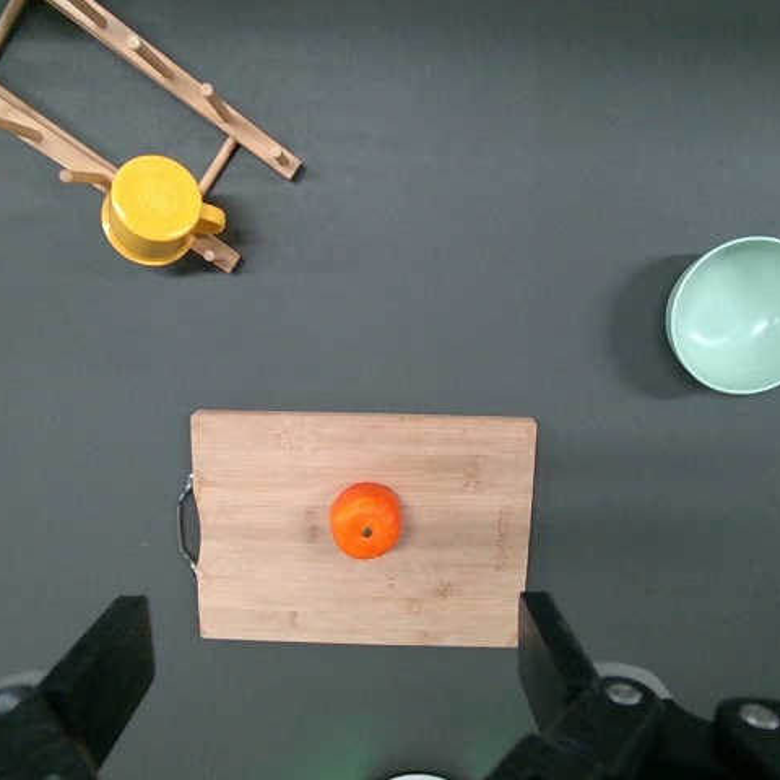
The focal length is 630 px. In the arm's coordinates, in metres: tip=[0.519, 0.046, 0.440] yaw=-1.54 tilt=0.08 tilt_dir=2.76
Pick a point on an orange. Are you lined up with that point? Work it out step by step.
Orange: pixel (366, 511)
Where the gripper would land: (381, 385)
Error right in the image ≈ -0.013 m
Error up in the image ≈ -0.104 m
Image right, in the arm's axes = (cos(yaw), sin(yaw)) = (cos(-1.54), sin(-1.54)) = (0.031, -1.000)
Image up, in the arm's axes = (-sin(yaw), cos(yaw)) = (1.000, 0.031)
Move = error right × image right + error up × image up = -0.013 × (0.031, -1.000) + (-0.104) × (1.000, 0.031) = (-0.104, 0.010) m
Target = tip + move = (0.519, 0.046) + (-0.104, 0.010) = (0.415, 0.056) m
Distance to move = √((-0.104)² + 0.010²) = 0.104 m
Lined up (within 0.02 m)? 0.104 ≥ 0.02, so no
